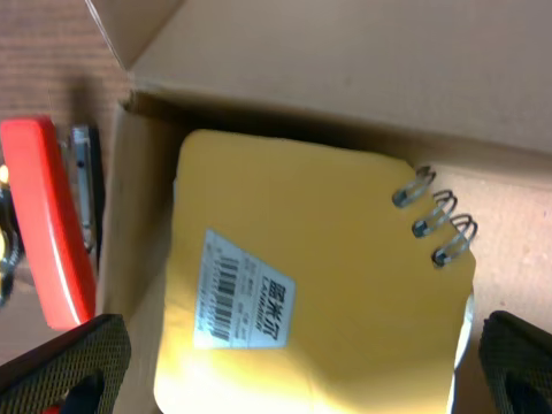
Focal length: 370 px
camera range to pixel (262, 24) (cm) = 10
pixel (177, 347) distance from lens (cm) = 10
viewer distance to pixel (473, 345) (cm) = 18
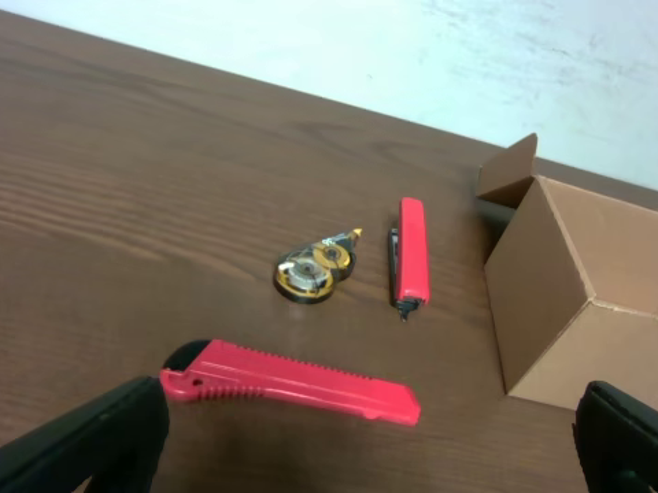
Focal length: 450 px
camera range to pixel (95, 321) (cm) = 27
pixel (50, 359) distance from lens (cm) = 25
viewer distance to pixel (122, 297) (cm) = 29
